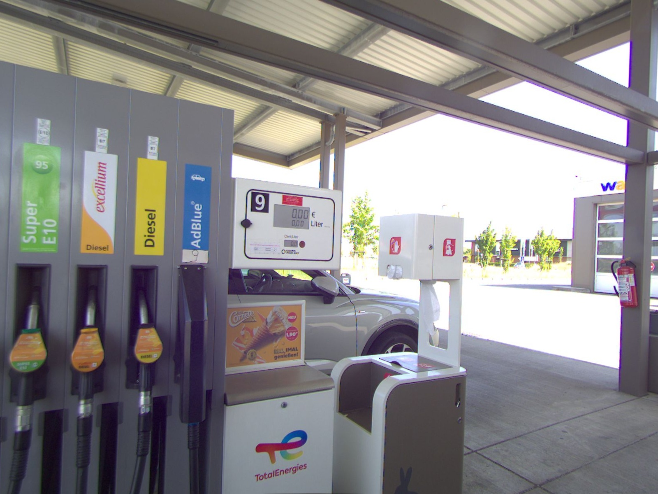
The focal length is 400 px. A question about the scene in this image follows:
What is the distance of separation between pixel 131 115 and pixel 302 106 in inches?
25.9

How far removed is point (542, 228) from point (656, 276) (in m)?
35.2

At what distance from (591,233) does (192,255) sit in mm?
19358

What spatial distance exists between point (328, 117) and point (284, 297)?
187cm

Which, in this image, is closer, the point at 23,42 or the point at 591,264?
the point at 23,42

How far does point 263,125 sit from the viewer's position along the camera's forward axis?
5.49 feet

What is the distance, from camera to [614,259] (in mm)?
4610

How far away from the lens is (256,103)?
1778mm

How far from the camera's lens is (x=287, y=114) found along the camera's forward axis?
1809mm

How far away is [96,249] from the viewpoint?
124 centimetres

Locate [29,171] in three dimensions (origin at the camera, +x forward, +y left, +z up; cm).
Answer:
(114, 87, 21)

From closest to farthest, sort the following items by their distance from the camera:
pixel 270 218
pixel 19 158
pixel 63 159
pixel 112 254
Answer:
pixel 19 158 → pixel 63 159 → pixel 112 254 → pixel 270 218

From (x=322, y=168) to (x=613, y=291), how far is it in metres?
7.26

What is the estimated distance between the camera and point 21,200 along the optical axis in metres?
1.12

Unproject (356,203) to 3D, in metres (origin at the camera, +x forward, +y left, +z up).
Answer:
(34.18, -2.22, 3.52)

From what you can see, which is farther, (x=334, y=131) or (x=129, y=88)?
(x=334, y=131)

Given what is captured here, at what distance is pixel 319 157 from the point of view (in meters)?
10.5

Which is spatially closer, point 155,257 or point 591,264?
point 155,257

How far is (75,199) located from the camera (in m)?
1.19

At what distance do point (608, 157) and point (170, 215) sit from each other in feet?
15.6

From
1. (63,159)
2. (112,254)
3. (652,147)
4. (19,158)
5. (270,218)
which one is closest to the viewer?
(19,158)

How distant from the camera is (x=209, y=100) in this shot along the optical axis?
4.68ft

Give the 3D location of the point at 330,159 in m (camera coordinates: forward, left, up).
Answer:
(9.98, -0.03, 2.07)
